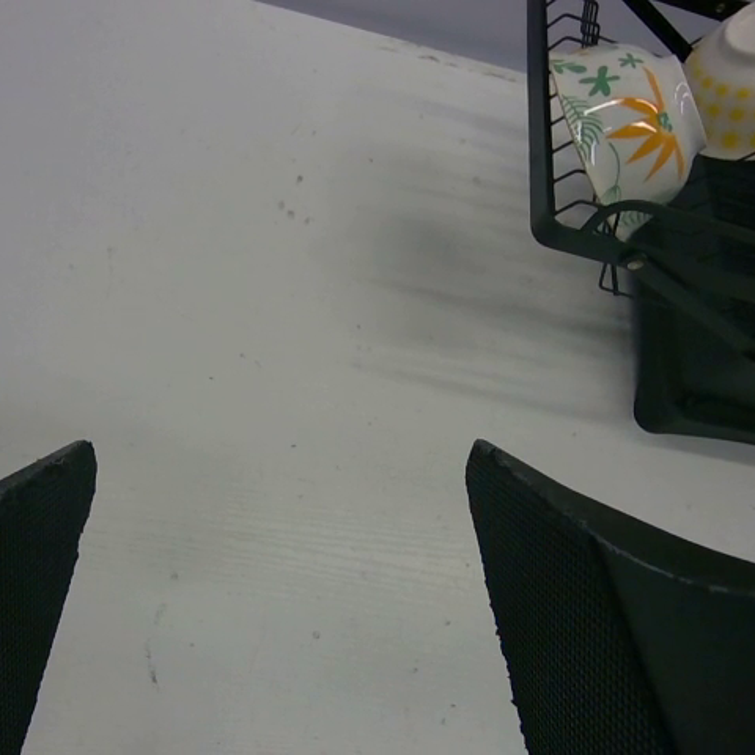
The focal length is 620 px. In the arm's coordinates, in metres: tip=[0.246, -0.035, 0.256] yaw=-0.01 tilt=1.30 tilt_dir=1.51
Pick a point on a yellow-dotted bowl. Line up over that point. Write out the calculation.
Yellow-dotted bowl: pixel (743, 71)
Where the gripper would land: (209, 601)
Error right in the image ≈ 0.305 m
Error up in the image ≈ 0.306 m
Image right, in the arm's axes = (cos(yaw), sin(yaw)) = (cos(-0.01), sin(-0.01)) = (1.000, -0.010)
Image up, in the arm's axes = (-sin(yaw), cos(yaw)) = (0.010, 1.000)
Move = error right × image right + error up × image up = 0.305 × (1.000, -0.010) + 0.306 × (0.010, 1.000) = (0.308, 0.303) m
Goal = tip + move = (0.246, -0.035) + (0.308, 0.303) = (0.554, 0.268) m
Distance to move = √(0.308² + 0.303²) = 0.432 m
Lined up already (within 0.02 m)? 0.432 ≥ 0.02, so no
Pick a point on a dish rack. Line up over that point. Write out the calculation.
Dish rack: pixel (708, 274)
Where the gripper would land: (209, 601)
Error right in the image ≈ 0.241 m
Error up in the image ≈ 0.149 m
Image right, in the arm's axes = (cos(yaw), sin(yaw)) = (cos(-0.01), sin(-0.01)) = (1.000, -0.010)
Image up, in the arm's axes = (-sin(yaw), cos(yaw)) = (0.010, 1.000)
Move = error right × image right + error up × image up = 0.241 × (1.000, -0.010) + 0.149 × (0.010, 1.000) = (0.242, 0.147) m
Goal = tip + move = (0.246, -0.035) + (0.242, 0.147) = (0.488, 0.112) m
Distance to move = √(0.242² + 0.147²) = 0.283 m
Lined up already (within 0.02 m)? 0.283 ≥ 0.02, so no
